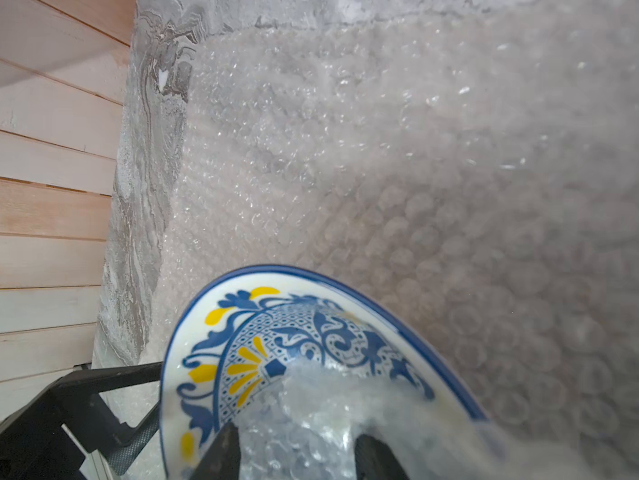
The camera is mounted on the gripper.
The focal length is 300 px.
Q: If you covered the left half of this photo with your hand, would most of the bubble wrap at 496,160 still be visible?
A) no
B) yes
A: B
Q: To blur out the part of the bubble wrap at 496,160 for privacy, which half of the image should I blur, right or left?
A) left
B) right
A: B
